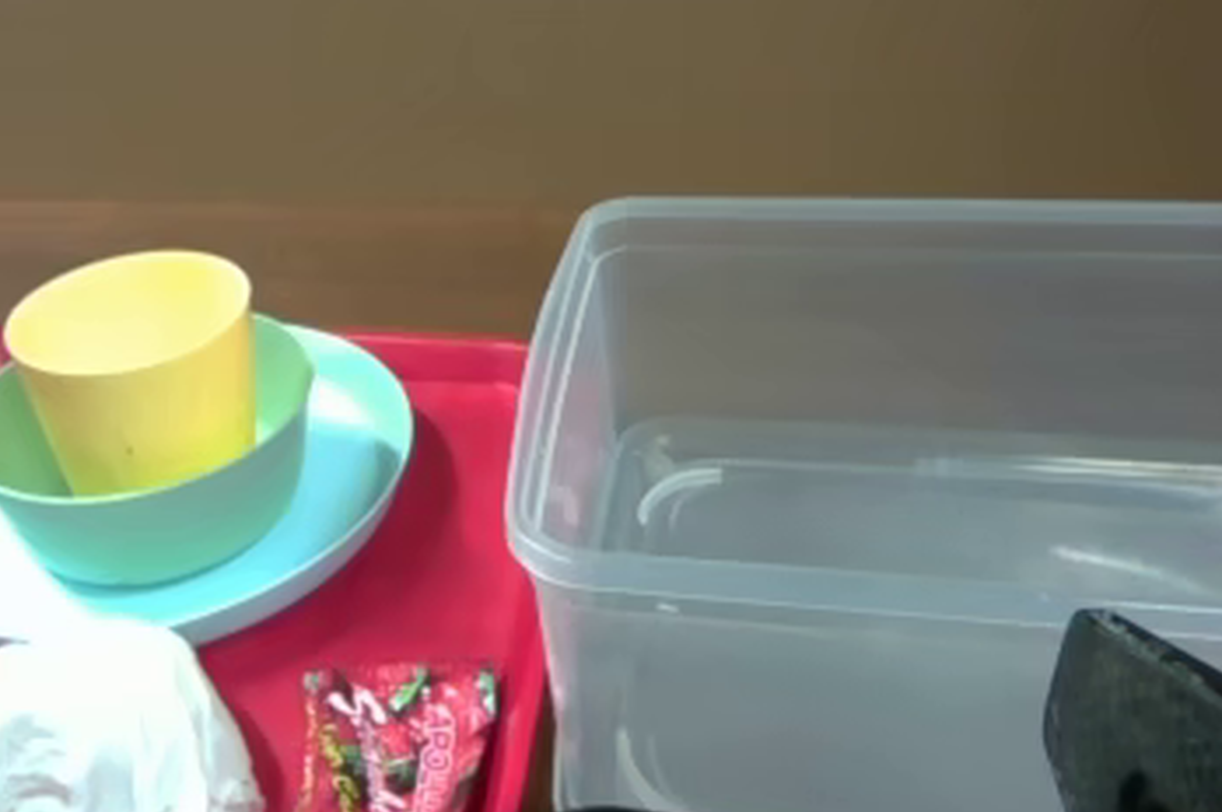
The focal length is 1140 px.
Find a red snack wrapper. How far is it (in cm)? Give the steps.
Position in the image: (400, 719)
Edge pixels: (304, 760), (471, 785)
Apparent size = √((471 − 304)² + (785 − 760)²) = 169 px
Physical size ≈ 4.5 cm
Distance = focal length × physical size / apparent size = 1140 × 4.5 / 169 = 30.4 cm
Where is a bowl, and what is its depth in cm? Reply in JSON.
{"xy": [152, 533], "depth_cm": 34.1}
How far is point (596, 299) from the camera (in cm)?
35.1
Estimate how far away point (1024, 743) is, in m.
0.25
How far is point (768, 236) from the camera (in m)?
0.37
